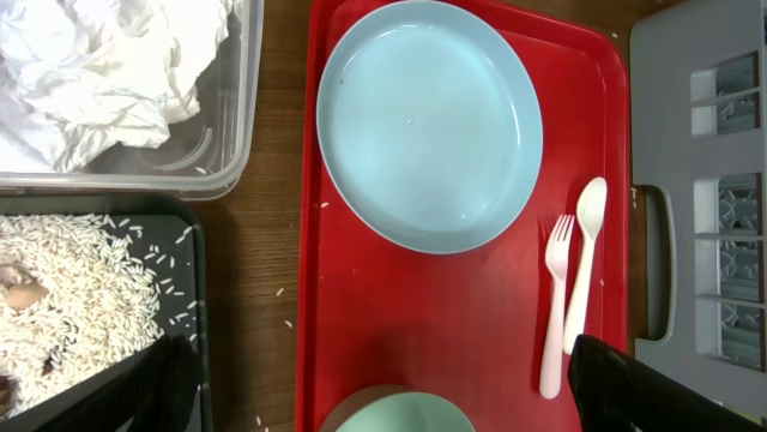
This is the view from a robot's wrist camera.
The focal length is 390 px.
L/R of the white cutlery handle at 579,299 w.r.t. gripper - right
the red tray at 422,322 distance (gripper tips) - 209 mm
depth of the white cutlery handle at 579,299 - 340 mm
